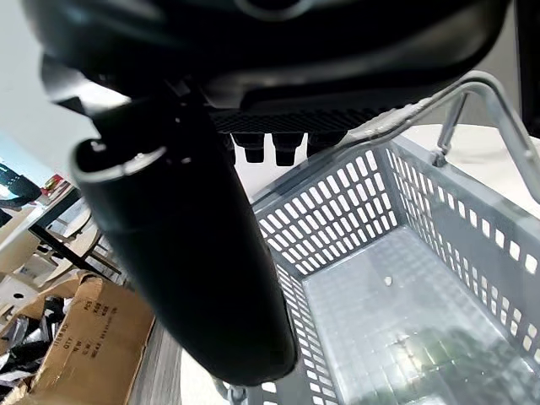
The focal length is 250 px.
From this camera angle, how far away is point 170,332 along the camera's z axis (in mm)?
69

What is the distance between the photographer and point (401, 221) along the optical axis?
38.8 cm

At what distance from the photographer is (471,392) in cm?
26.2

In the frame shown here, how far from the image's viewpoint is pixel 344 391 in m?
0.328

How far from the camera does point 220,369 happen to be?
0.248 feet

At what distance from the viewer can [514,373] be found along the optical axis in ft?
0.822

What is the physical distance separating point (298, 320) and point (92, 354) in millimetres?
1040

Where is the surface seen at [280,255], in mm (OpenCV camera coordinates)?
(20, 73, 423)

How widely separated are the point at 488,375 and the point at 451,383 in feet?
0.121

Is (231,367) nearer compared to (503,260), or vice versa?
(231,367)

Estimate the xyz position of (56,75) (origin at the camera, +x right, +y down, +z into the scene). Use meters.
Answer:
(-0.043, -0.028, 0.052)

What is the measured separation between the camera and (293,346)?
87mm

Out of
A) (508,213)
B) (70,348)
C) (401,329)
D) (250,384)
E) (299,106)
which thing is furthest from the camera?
(70,348)

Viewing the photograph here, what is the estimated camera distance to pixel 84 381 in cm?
94.7

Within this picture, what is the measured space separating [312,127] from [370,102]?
1.9cm

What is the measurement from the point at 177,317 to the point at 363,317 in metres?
0.377

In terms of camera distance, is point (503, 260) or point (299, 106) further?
point (503, 260)

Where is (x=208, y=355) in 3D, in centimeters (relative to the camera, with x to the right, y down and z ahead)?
(-1.7, 4.0, 7.1)

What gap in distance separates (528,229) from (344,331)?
27.5cm

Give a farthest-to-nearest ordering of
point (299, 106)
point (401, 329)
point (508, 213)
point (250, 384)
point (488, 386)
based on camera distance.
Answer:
1. point (401, 329)
2. point (488, 386)
3. point (508, 213)
4. point (250, 384)
5. point (299, 106)

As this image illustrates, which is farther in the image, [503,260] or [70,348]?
[70,348]

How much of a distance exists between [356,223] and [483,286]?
166mm

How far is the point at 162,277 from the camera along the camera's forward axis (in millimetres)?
57
